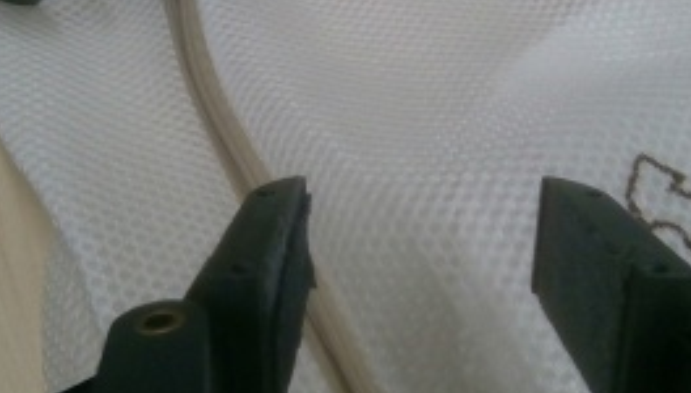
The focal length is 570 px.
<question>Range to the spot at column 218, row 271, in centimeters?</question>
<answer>8</answer>
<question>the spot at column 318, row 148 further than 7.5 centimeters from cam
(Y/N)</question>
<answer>Y</answer>
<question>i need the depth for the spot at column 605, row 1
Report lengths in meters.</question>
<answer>0.21</answer>
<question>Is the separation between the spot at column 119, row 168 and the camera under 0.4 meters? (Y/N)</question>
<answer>Y</answer>
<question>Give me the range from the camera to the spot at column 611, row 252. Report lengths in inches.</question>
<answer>3</answer>
